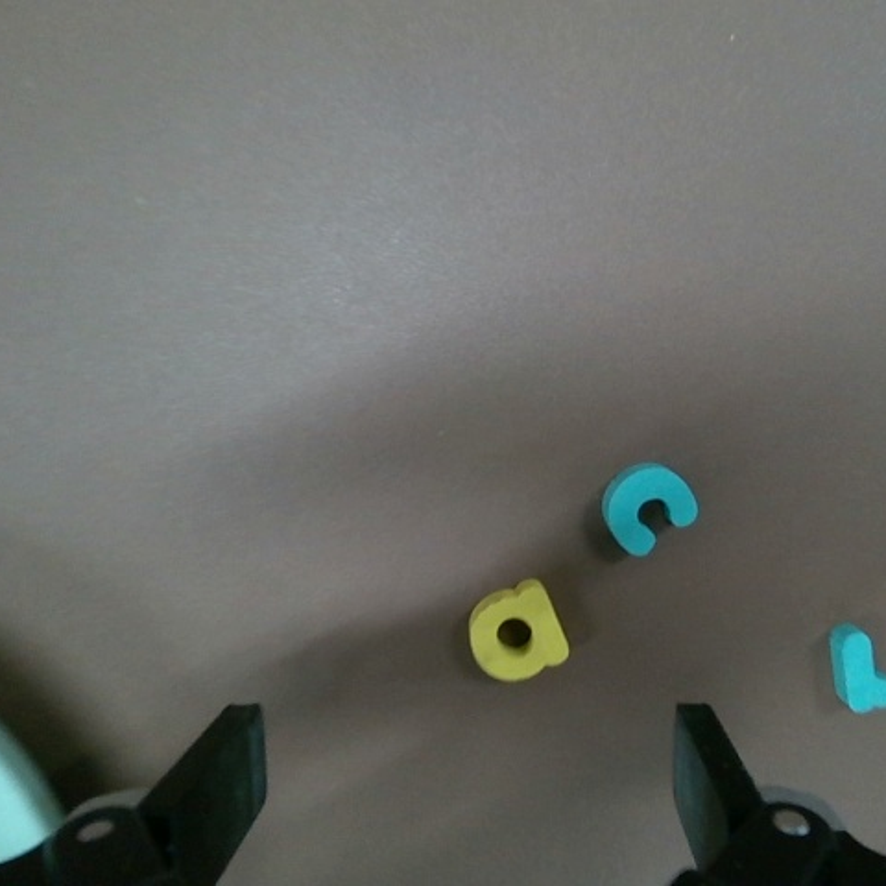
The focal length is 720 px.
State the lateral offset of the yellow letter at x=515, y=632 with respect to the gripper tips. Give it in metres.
0.010 m right.
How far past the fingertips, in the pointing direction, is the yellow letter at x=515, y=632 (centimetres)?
4.0 cm.
